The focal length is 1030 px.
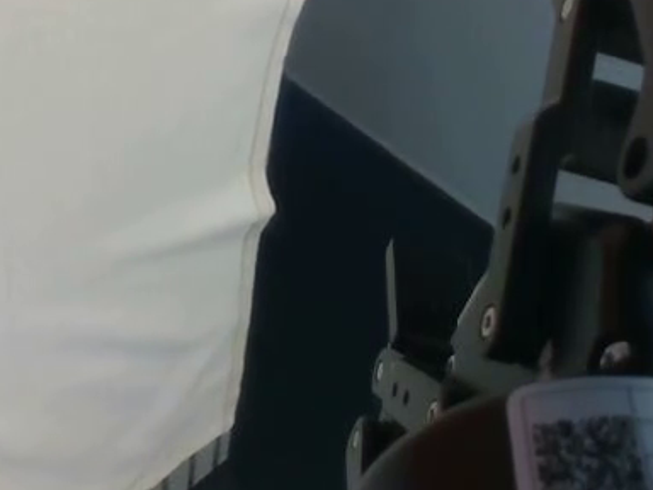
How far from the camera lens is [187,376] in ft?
3.441

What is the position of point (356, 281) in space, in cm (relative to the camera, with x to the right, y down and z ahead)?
(4.3, 5.3, 149.1)

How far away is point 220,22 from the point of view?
73.4 cm

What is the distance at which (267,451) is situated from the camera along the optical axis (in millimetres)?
1293

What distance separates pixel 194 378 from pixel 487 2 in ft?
2.279

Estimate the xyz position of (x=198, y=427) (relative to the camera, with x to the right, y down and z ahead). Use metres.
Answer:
(-0.141, 0.201, 1.146)

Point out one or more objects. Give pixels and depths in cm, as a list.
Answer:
- white cloth (29,152): 66.8 cm

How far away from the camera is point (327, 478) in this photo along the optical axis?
128.0 centimetres

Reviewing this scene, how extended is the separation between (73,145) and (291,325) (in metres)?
0.756

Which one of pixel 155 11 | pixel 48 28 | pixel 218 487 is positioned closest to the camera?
pixel 48 28

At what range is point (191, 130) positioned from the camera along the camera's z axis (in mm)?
787

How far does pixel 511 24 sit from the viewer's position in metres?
1.415

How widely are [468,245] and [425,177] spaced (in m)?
0.158

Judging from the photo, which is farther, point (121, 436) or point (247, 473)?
point (247, 473)

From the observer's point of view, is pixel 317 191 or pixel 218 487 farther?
pixel 317 191

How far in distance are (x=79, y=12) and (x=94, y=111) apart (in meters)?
0.083

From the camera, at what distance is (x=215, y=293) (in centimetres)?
98.0

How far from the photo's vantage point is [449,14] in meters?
1.484
